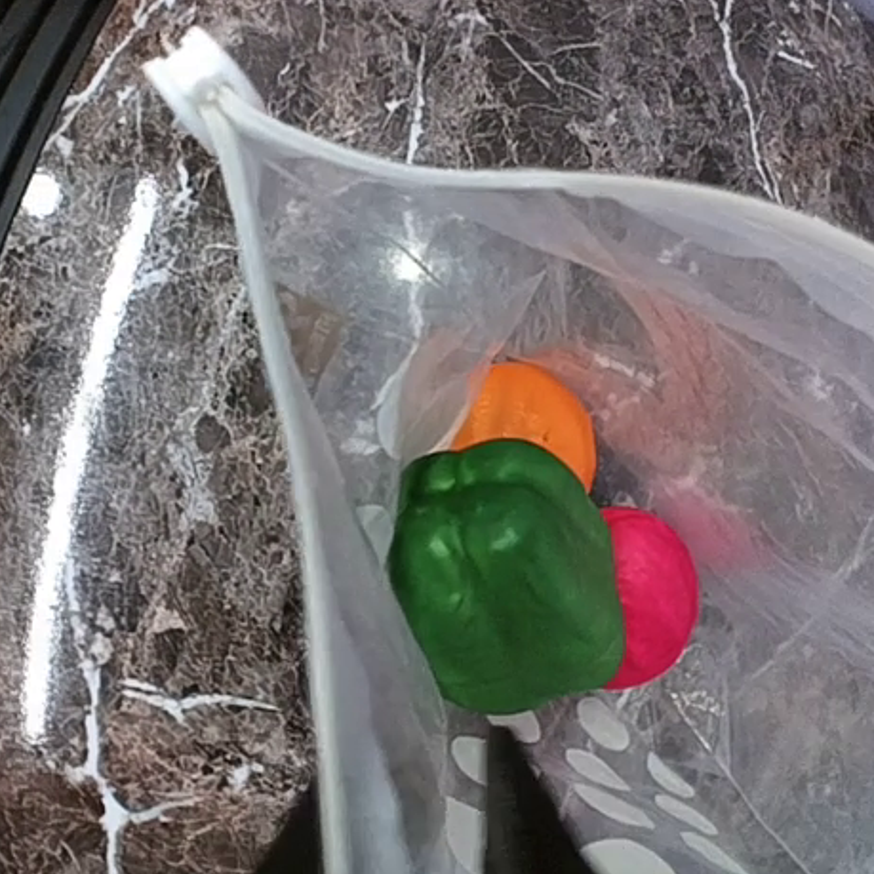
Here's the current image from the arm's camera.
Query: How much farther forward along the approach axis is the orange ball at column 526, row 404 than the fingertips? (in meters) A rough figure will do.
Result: 0.17
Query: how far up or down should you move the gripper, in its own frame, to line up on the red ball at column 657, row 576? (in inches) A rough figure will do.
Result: down by 3
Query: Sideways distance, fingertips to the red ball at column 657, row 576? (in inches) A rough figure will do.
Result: right by 4
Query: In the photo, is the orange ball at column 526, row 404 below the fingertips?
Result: no
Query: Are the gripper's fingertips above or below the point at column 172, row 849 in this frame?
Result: above
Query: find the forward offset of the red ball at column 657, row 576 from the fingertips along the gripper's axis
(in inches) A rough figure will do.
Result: 5
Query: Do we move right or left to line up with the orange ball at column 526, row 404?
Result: right
